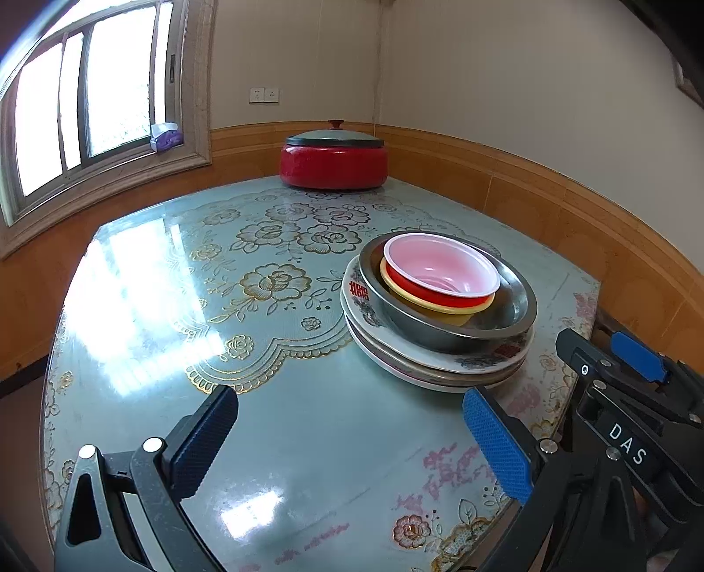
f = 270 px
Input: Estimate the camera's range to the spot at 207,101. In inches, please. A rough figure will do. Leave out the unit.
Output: 38
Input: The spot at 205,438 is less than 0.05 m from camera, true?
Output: No
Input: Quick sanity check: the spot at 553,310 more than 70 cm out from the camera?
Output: No
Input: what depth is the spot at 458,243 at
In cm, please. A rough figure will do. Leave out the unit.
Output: 28
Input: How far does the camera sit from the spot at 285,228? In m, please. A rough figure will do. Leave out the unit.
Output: 0.49
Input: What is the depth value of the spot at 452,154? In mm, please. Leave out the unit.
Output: 1313
